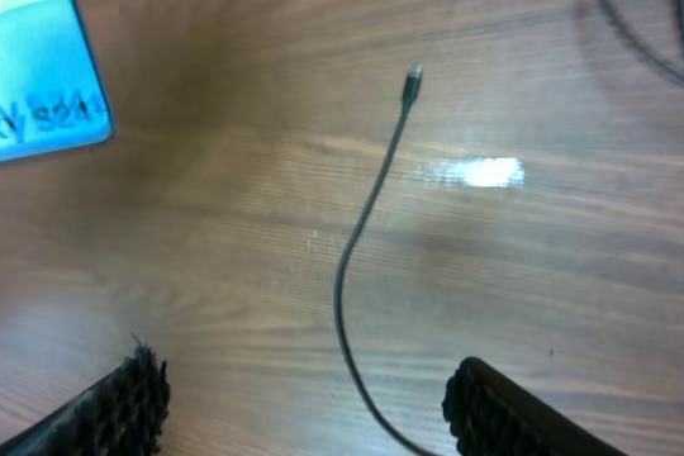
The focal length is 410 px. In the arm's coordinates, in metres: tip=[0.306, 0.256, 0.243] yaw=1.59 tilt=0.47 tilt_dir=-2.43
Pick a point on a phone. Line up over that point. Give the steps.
Phone: pixel (10, 90)
Spot straight below the gripper: (415, 249)
Gap right in the image ~ -0.128 m
Gap up in the image ~ 0.080 m
Image right, in the arm's axes = (cos(yaw), sin(yaw)) = (cos(1.59), sin(1.59)) = (-0.019, 1.000)
Image up, in the arm's axes = (-sin(yaw), cos(yaw)) = (-1.000, -0.019)
Move = gap right * image right + gap up * image up = -0.128 * (-0.019, 1.000) + 0.080 * (-1.000, -0.019) = (-0.078, -0.130) m
Target = tip + move = (0.306, 0.256) + (-0.078, -0.130) = (0.228, 0.126) m
Distance to move = sqrt((-0.078)**2 + (-0.130)**2) = 0.152 m
Lined up before moving (within 0.02 m)? 0.152 >= 0.02, so no
